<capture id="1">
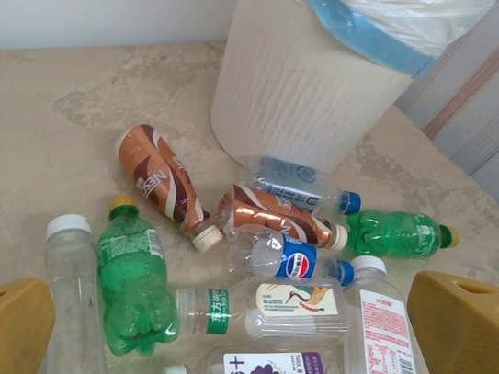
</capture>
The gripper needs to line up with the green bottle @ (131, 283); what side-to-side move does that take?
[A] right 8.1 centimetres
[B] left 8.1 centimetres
B
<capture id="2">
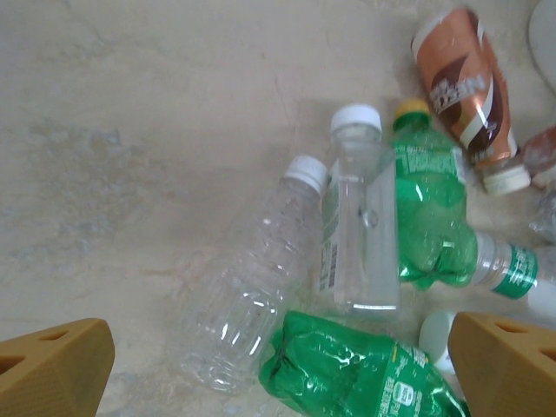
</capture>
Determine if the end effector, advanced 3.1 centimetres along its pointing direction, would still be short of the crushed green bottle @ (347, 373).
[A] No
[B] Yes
B
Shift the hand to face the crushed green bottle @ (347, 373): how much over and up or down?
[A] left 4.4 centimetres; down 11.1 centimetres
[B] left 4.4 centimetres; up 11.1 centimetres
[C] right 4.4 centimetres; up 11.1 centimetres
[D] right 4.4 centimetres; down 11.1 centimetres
D
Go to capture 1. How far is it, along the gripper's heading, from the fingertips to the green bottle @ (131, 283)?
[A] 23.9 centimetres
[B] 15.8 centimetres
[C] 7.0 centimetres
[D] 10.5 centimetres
B
